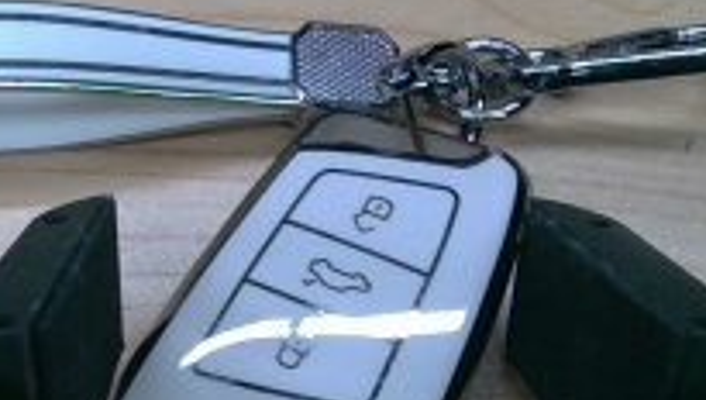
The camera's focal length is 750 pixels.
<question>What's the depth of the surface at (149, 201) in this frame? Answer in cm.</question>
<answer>That's 11.8 cm.</answer>
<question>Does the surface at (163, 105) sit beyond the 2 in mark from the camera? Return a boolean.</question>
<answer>True</answer>
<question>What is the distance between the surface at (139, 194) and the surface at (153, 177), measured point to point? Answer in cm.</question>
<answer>Approximately 0.4 cm.</answer>
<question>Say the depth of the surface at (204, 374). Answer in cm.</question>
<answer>Around 9.1 cm.</answer>
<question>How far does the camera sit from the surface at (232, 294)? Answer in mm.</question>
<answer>About 97 mm.</answer>
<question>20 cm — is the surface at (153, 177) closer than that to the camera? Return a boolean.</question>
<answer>True</answer>
